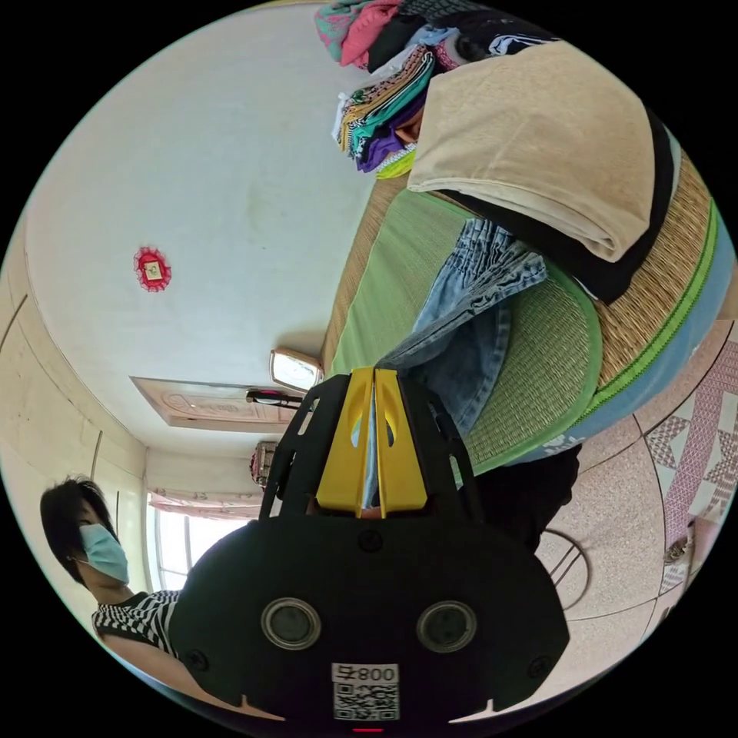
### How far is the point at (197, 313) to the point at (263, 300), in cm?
40.0 cm

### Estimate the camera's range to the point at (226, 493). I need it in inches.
93.8 in

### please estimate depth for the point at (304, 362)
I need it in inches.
50.7 in

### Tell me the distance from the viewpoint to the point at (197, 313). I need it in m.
0.916 m

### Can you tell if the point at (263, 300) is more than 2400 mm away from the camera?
no

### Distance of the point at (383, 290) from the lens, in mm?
558 mm

